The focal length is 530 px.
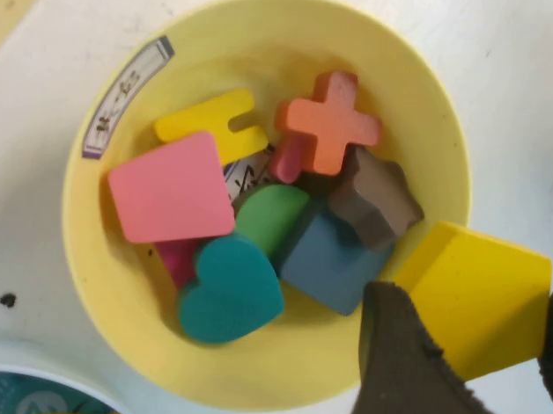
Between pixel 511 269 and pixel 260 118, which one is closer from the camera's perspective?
pixel 511 269

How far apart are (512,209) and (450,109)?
0.089 metres

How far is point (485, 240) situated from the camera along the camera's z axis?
11.0 cm

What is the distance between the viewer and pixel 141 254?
178 millimetres

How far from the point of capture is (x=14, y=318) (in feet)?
0.601

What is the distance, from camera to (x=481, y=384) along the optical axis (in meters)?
0.240

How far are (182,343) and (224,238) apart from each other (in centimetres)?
3.5

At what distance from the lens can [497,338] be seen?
0.116m

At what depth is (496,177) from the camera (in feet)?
0.745

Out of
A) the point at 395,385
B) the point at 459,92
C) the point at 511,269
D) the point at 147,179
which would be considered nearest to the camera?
the point at 395,385

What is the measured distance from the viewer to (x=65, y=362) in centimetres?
17.1

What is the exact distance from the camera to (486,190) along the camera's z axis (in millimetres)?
227

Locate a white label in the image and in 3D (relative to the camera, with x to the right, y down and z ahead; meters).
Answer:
(128, 93), at (-0.041, -0.031, 0.149)

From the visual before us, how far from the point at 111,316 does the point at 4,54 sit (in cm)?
9.3

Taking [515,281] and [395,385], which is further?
[515,281]

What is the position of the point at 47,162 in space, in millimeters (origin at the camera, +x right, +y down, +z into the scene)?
(-76, -15, 180)

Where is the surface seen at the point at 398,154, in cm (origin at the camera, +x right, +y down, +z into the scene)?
(4.2, -1.8, 18.5)

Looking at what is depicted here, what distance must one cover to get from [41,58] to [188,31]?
0.062 m
